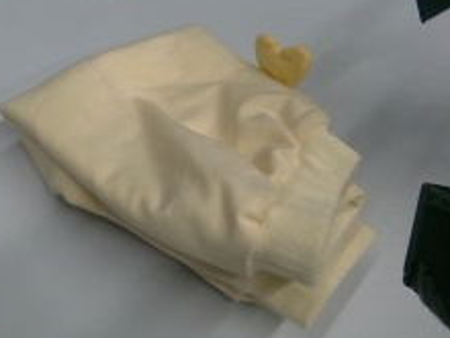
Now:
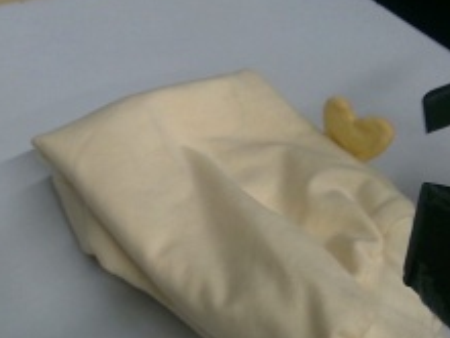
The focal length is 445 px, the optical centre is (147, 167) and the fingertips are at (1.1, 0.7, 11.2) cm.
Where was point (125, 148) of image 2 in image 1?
[77, 103]
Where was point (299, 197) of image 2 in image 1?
[232, 124]
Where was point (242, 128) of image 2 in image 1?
[185, 74]
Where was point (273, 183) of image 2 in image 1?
[212, 116]
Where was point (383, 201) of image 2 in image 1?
[301, 115]
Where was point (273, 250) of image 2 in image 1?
[195, 163]
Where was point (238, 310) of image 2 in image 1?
[169, 212]
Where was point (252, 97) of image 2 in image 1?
[194, 47]
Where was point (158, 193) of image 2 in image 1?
[107, 136]
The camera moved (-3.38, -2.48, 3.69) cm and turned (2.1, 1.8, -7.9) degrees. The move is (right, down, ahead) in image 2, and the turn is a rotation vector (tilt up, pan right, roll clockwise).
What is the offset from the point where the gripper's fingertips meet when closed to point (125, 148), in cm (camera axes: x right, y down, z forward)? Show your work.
Match in image 1: (77, 103)
Lens distortion: small
Without the rotation = (77, 103) rotated by (-2.1, -1.8, 7.9) degrees = (71, 109)
Shift in x = 71 − 125 = -54 px
Pixels from centre = 71 − 147 = -76 px
Depth = (focal length × move right − pixels from centre × move ahead) ÷ shift = (445 × (-3.38) − (-76) × 3.69) ÷ (-54) = (-1504.1 − (-280.44)) ÷ (-54) = -1223.66 ÷ (-54) = 22.7 cm
Right of the camera = (x − centre x) × depth ÷ focal length = (125 − 147) × 22.7 ÷ 445 = -1.1 cm
Down from the camera = (y − centre y) × depth ÷ focal length = (148 − 167) × 22.7 ÷ 445 = -1.0 cm
From the fingertips = (right, down, depth) − fingertips = (-1.1, -1.0, 22.7) − (1.1, 0.7, 11.2) = (-2.2, -1.7, 11.5) cm
If I closed now, would that point be between the fingertips? no
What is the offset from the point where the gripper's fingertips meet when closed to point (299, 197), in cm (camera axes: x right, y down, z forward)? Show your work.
Match in image 1: (232, 124)
Lens distortion: small
Without the rotation = (232, 124) rotated by (-2.1, -1.8, 7.9) degrees = (221, 152)
Shift in x = 221 − 299 = -78 px
Pixels from centre = 221 − 147 = 74 px
Depth = (focal length × move right − pixels from centre × move ahead) ÷ shift = (445 × (-3.38) − 74 × 3.69) ÷ (-78) = (-1504.1 − 273.06) ÷ (-78) = -1777.16 ÷ (-78) = 22.8 cm
Right of the camera = (x − centre x) × depth ÷ focal length = (299 − 147) × 22.8 ÷ 445 = 7.8 cm
Down from the camera = (y − centre y) × depth ÷ focal length = (197 − 167) × 22.8 ÷ 445 = 1.5 cm
From the fingertips = (right, down, depth) − fingertips = (7.8, 1.5, 22.8) − (1.1, 0.7, 11.2) = (6.7, 0.8, 11.6) cm
If I closed now, would that point be between the fingertips? no
